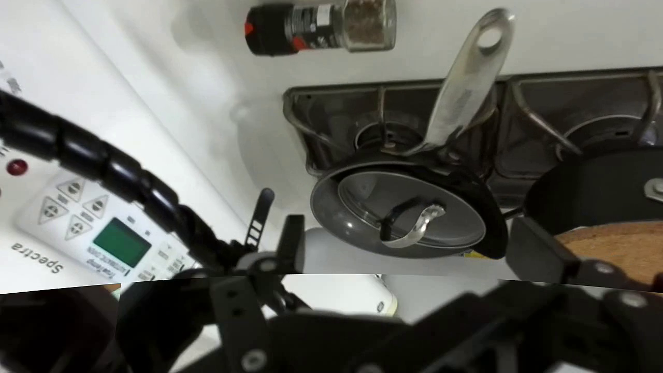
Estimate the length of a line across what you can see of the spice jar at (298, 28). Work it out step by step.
True span ≈ 12.1 cm
Edges: (245, 31), (395, 23)
Span in pixels = √((395 - 245)² + (31 - 23)²) = 150 px
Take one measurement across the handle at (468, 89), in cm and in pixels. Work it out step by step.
True span ≈ 2.8 cm
Edges: (446, 77), (485, 99)
Span in pixels = √((485 - 446)² + (99 - 77)²) = 45 px
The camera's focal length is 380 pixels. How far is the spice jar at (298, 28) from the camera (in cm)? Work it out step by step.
Distance = focal length · true span / span in pixels = 380 · 12.1 / 150 = 30.7 cm
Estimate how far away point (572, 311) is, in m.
0.089
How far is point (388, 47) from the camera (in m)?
0.299
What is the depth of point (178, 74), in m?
0.387
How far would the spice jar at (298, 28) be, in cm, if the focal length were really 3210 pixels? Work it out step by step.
Distance = focal length · true span / span in pixels = 3210 · 12.1 / 150 = 258.9 cm
